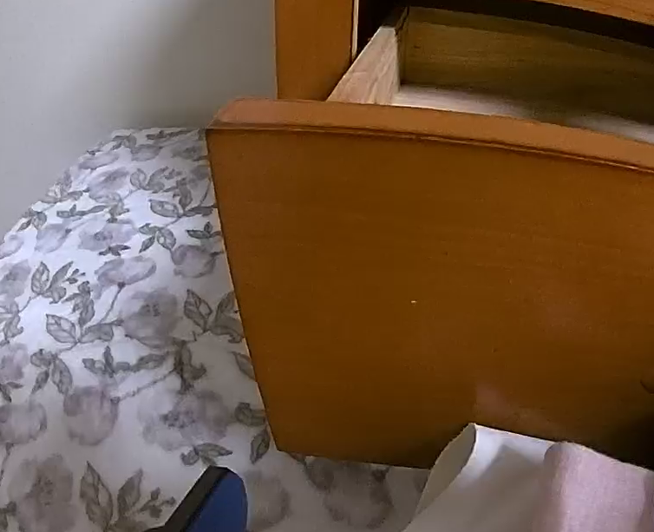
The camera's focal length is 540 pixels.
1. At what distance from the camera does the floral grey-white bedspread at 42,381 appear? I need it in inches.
16 inches
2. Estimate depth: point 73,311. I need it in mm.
477 millimetres
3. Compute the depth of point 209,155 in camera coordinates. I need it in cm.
14 centimetres
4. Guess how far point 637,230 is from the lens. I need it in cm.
12 centimetres
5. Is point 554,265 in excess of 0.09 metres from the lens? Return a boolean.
true
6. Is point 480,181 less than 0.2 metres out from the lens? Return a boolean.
true
